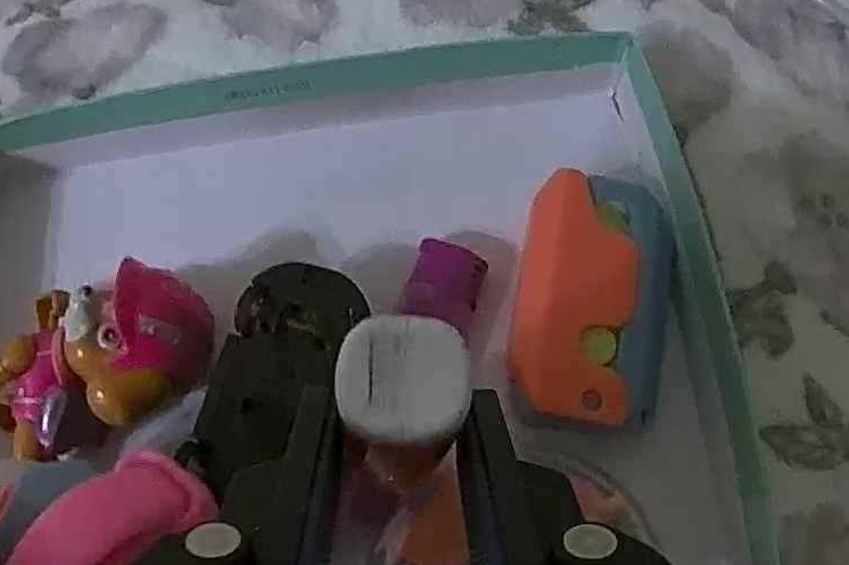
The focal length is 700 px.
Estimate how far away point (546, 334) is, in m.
0.172
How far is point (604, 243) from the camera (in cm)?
18.1
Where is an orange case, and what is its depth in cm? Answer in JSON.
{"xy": [578, 267], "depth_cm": 17.9}
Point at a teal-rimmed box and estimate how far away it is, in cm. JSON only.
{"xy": [351, 77], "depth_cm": 21.0}
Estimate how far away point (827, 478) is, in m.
0.169
